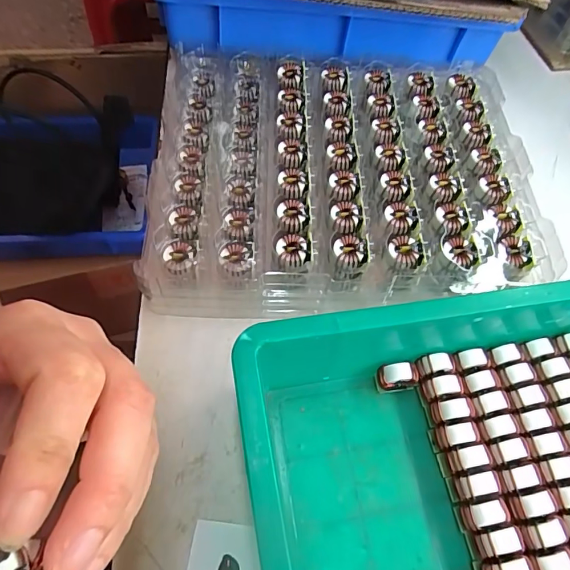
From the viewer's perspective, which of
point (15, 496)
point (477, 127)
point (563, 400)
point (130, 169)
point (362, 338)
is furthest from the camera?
point (130, 169)

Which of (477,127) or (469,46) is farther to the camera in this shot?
(469,46)

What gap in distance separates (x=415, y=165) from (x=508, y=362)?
0.171m

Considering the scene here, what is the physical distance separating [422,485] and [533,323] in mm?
129

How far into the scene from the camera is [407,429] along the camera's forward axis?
0.290m

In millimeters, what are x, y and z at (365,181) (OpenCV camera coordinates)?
(64, -82, 344)

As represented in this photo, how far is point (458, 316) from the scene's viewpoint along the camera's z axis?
25.1 centimetres

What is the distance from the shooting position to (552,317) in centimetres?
27.8

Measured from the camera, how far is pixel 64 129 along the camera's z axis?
1.964ft

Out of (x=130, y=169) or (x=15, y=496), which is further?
(x=130, y=169)

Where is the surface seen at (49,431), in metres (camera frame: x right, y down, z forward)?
(-0.059, 0.037, 0.112)

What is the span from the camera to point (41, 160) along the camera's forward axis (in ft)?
2.092

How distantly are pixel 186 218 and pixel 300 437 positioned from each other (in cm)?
18.0

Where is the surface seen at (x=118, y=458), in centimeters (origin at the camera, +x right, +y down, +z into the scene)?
(-4.4, 4.6, 11.9)

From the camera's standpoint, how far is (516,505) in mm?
249

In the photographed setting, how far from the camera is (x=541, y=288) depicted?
25.8 centimetres

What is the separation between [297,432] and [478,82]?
37.5 cm

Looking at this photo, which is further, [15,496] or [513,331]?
[513,331]

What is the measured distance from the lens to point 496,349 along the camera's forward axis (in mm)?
292

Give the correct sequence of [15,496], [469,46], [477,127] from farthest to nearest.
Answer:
[469,46]
[477,127]
[15,496]

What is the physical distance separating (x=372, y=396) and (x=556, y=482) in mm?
120

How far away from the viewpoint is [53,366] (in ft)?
0.385

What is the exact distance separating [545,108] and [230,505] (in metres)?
0.558
